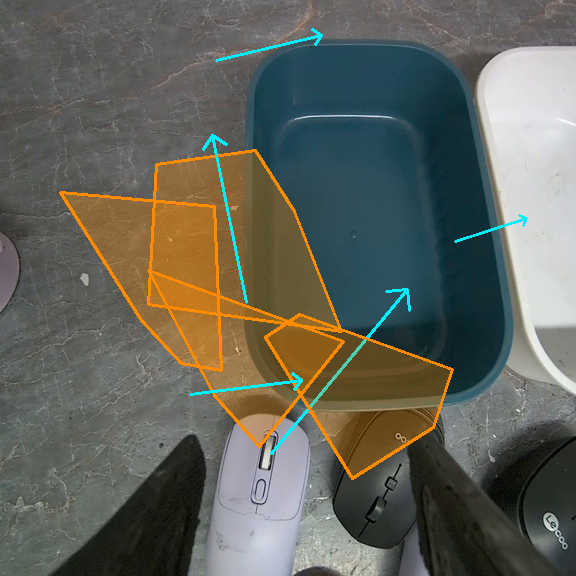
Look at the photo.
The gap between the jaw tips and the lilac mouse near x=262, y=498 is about 13.0 centimeters.
